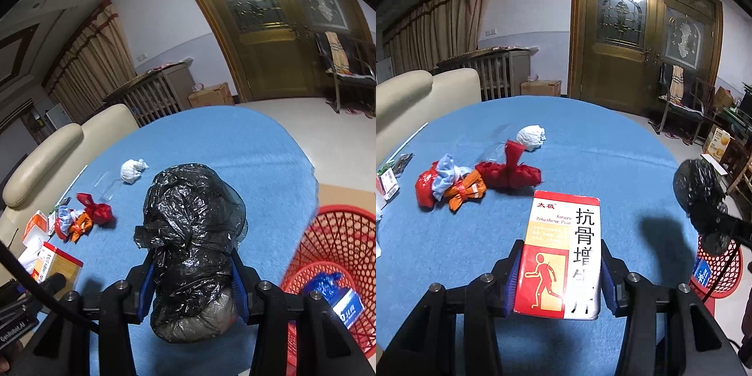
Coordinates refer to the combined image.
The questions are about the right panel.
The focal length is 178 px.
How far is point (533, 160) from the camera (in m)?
0.333
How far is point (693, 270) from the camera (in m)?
0.179
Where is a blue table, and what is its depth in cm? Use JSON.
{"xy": [587, 162], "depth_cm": 33.4}
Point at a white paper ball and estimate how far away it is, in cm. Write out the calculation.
Location: (530, 137)
Edges: (522, 128), (542, 145)
Size in the image = √((542 - 522)² + (145 - 128)²) = 26 px
Real size ≈ 5.2 cm
Distance = focal length · real size / size in the image = 178 · 5.2 / 26 = 35.6 cm
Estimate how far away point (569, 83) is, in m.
2.145
